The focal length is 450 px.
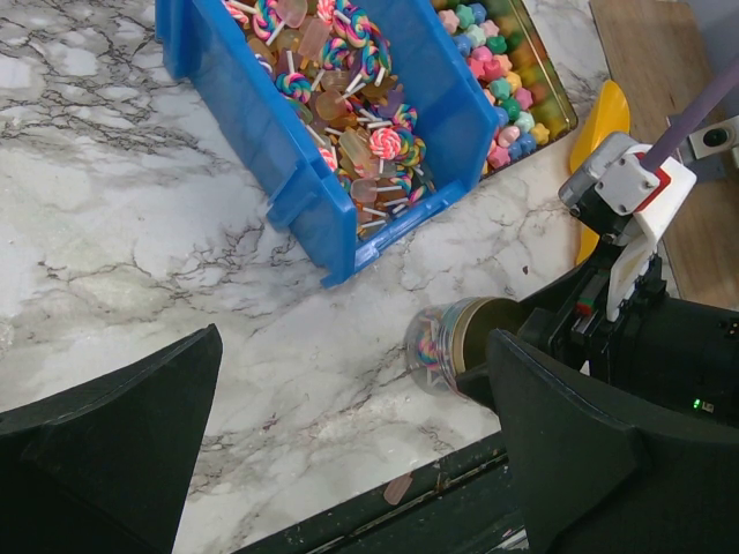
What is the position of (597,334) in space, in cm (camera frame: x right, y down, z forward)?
(10.8, 2.5, 21.8)

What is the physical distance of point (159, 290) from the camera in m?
0.315

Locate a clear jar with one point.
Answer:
[430,347]

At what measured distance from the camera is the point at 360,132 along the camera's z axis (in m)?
0.359

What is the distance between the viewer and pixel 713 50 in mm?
684

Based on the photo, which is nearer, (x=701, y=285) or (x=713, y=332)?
(x=713, y=332)

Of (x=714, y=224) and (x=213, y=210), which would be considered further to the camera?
(x=714, y=224)

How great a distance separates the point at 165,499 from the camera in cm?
11.0

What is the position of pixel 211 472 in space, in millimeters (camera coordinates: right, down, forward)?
(-112, 132, 312)

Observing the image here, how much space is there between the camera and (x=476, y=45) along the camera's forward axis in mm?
462

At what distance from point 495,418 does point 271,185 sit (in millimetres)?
288

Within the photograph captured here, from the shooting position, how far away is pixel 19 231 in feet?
0.935

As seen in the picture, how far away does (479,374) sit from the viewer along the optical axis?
11.55 inches

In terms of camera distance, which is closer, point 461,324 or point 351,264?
point 351,264

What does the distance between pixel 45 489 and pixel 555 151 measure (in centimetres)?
54.5

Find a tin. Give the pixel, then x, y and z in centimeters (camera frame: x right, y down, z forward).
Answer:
(553, 87), at (18.4, -20.0, 45.8)

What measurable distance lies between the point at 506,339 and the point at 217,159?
0.289 metres

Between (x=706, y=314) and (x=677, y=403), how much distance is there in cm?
4.6

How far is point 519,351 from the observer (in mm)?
120
